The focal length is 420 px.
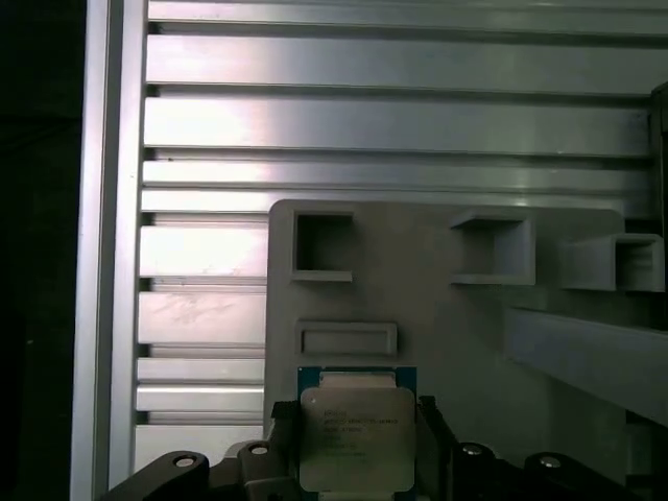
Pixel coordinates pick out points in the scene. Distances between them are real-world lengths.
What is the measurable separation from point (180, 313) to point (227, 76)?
0.149 metres

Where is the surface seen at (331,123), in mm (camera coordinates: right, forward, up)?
(0, 257, 81)

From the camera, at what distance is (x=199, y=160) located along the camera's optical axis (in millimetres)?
256

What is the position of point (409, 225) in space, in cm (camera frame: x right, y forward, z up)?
(4.7, 24.9, 1.7)

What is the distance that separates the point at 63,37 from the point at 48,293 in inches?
26.57

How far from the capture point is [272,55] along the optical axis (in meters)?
0.258

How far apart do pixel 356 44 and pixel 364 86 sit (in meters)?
0.028

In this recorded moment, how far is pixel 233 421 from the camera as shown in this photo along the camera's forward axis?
0.813 ft

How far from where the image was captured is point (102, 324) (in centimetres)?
24.8

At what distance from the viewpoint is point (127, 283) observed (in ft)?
0.819

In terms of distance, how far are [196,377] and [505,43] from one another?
285 mm

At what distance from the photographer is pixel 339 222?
9.47 inches

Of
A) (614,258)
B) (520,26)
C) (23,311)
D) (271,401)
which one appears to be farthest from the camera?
(23,311)

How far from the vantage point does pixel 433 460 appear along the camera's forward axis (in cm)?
12.1

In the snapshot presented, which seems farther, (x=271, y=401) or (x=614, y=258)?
(x=271, y=401)

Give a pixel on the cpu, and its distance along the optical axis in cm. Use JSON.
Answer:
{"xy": [355, 432], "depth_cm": 15.0}

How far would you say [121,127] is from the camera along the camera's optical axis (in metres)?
0.254

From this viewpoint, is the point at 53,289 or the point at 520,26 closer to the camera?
the point at 520,26
